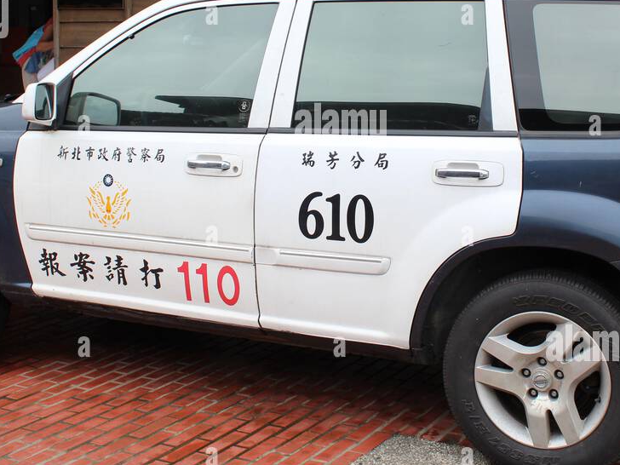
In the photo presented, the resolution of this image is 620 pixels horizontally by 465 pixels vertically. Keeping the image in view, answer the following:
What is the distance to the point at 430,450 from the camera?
4306mm

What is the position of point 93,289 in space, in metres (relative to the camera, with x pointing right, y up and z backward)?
(-1.00, -0.26, -4.91)

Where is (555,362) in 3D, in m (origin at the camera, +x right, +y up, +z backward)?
(0.90, -0.48, -3.86)

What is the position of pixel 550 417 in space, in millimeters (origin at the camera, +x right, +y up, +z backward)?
(906, -696, -3967)

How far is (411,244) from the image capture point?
13.3 ft

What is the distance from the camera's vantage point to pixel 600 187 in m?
3.76

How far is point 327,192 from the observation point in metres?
4.21

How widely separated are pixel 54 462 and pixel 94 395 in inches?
32.6

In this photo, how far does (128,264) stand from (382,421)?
1.33 meters

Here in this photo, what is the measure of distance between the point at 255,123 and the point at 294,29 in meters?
0.44

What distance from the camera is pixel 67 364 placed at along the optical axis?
551 centimetres

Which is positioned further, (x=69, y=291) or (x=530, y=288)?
(x=69, y=291)

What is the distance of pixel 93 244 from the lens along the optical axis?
484cm

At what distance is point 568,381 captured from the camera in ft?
12.6

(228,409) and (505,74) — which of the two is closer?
(505,74)

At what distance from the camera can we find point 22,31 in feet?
45.7

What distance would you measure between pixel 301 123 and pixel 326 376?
1.51 m

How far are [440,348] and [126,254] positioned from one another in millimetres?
1486

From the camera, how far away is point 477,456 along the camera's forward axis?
4.22 meters

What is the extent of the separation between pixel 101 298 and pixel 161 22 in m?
1.30

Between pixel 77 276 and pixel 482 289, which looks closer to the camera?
pixel 482 289
